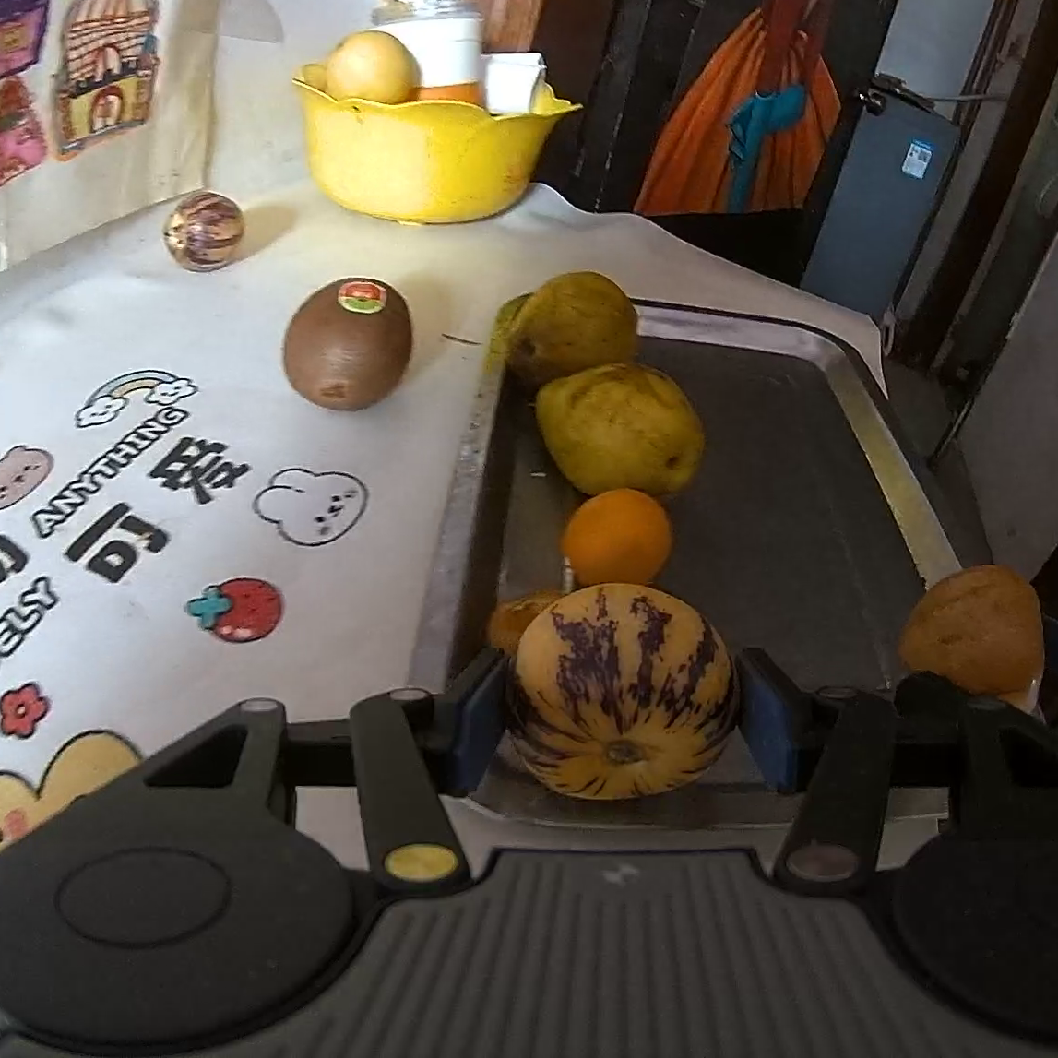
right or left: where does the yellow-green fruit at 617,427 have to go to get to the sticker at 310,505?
left
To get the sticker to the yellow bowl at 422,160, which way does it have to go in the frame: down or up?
up
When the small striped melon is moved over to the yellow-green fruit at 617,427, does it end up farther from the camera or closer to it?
farther
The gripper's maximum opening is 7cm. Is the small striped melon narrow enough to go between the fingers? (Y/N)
Y
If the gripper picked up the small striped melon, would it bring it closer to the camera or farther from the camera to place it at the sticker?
farther
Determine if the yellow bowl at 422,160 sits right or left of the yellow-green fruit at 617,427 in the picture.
left
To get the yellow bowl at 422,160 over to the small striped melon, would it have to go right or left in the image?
right
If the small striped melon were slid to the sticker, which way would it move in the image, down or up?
up
